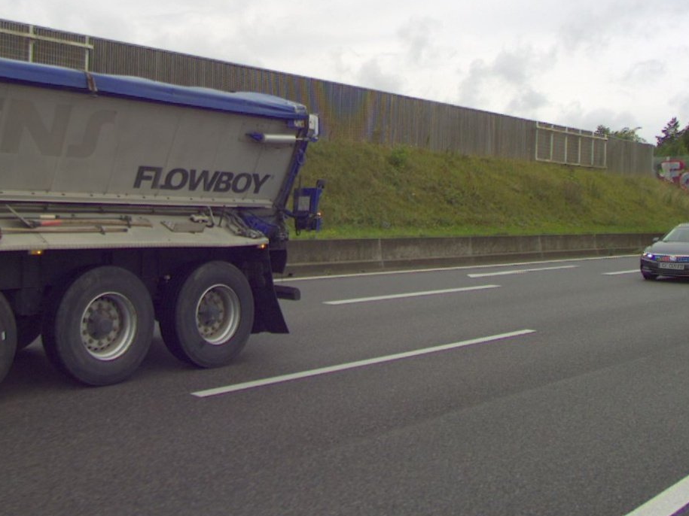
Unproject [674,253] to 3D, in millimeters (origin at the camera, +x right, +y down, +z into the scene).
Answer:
(8003, -155, 20296)

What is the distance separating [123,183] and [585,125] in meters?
50.0

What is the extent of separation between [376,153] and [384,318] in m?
22.1

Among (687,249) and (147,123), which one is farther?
(687,249)

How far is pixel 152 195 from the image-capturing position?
23.8ft

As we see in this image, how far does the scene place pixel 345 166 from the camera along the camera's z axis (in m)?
30.3

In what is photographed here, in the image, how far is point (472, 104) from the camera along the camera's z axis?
42473 millimetres

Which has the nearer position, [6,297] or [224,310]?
[6,297]

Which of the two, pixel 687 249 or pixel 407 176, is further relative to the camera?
pixel 407 176

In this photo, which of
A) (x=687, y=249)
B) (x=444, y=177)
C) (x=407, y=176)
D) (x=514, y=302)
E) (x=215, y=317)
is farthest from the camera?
(x=444, y=177)

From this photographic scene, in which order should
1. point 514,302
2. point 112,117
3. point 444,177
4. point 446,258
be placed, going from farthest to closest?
point 444,177, point 446,258, point 514,302, point 112,117

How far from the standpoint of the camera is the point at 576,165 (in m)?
47.7

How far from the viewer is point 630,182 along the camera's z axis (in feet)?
175

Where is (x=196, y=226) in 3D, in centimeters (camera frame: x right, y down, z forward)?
(-150, -30, 743)

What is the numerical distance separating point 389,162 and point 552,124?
19875 millimetres

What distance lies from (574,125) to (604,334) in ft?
146

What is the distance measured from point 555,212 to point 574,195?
15.4 ft

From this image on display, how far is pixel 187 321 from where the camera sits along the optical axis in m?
7.05

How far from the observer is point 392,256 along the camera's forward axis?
2274 centimetres

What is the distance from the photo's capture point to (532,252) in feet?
96.1

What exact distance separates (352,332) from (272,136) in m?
2.90

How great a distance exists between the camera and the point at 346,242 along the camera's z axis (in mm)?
21242

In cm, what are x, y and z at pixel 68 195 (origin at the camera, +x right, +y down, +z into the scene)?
(-252, -55, 652)
